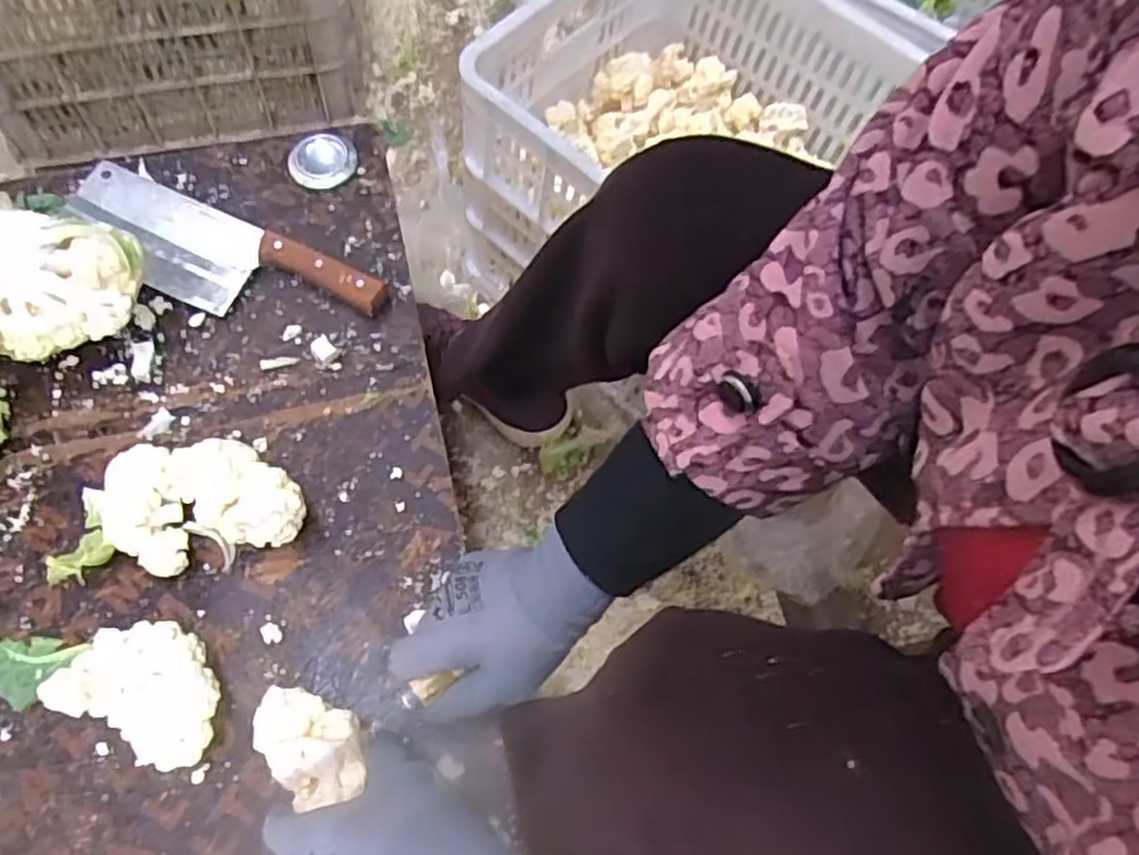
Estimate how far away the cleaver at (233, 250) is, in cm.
67.0
